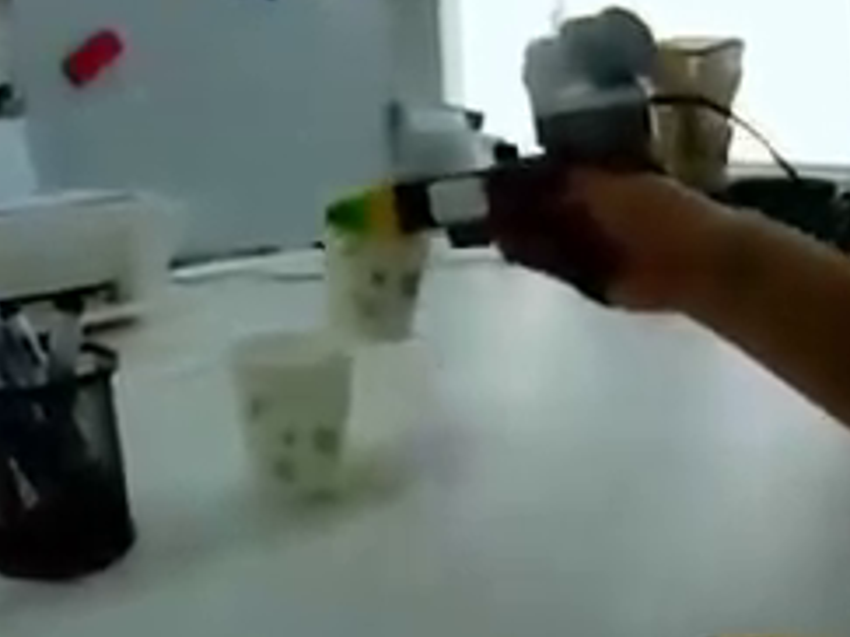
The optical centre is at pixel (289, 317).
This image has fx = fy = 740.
Operator: Using the camera axes x right, y down, z forward, what are the x, y, z coordinates of the white paper cup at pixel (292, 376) in m?
Robot: (-0.020, 0.035, 0.380)
